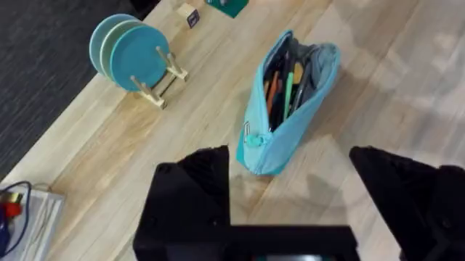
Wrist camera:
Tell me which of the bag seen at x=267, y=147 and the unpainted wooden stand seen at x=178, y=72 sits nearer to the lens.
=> The bag
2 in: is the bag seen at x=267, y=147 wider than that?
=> Yes
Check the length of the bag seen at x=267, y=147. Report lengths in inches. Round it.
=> 9 in
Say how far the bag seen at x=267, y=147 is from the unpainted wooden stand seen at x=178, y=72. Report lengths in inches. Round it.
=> 9 in
